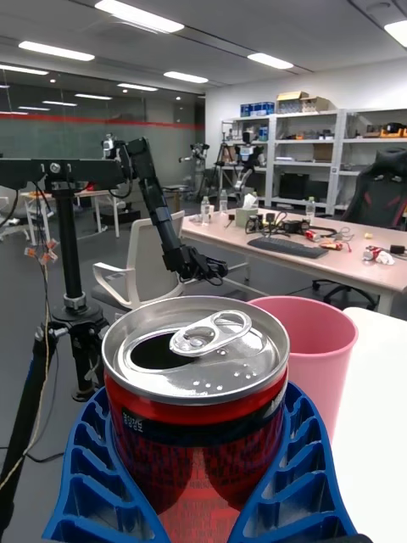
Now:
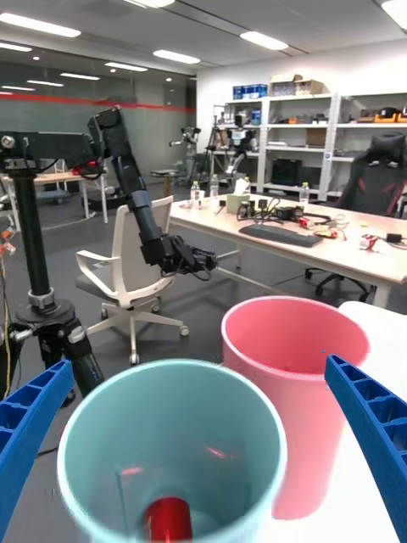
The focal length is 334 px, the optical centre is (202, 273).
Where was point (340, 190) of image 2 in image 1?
[347, 203]
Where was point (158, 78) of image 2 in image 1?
[168, 97]
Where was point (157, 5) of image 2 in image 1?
[167, 31]
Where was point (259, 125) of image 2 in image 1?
[267, 141]
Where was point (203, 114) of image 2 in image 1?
[212, 131]
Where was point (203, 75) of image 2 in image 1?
[211, 94]
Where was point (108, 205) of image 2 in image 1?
[119, 220]
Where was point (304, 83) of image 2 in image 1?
[310, 100]
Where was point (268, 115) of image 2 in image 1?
[275, 132]
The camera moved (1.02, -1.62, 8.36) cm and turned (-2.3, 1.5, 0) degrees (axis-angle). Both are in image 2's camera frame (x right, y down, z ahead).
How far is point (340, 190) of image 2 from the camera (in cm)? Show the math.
Match in image 1: (347, 203)
Lens distortion: small
Corrected for the turn = (347, 203) rotated by (2.3, -1.5, 0) degrees = (338, 190)
Shift in x = 338 - 340 = -2 px, too small to triangulate
Depth by eye ≈ 675.6 cm
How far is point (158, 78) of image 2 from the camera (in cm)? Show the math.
Match in image 1: (168, 97)
Lens distortion: small
Corrected for the turn = (168, 97) rotated by (2.3, -1.5, 0) degrees = (158, 79)
Shift in y = 79 - 78 = 1 px, too small to triangulate
Depth by eye ≈ 741.3 cm
